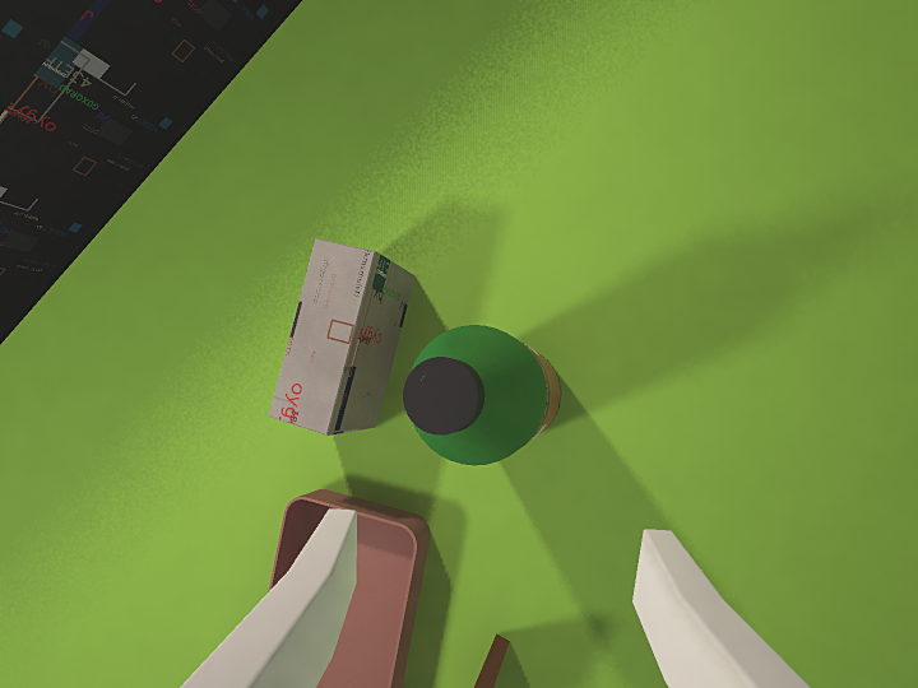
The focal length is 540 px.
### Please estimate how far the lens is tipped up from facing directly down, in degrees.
15

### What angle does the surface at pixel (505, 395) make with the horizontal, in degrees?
61

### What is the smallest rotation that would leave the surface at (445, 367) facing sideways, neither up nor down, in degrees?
90

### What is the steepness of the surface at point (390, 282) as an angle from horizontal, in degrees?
90

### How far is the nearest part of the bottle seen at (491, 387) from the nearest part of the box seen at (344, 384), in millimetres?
61

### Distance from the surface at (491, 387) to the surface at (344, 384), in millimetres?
145

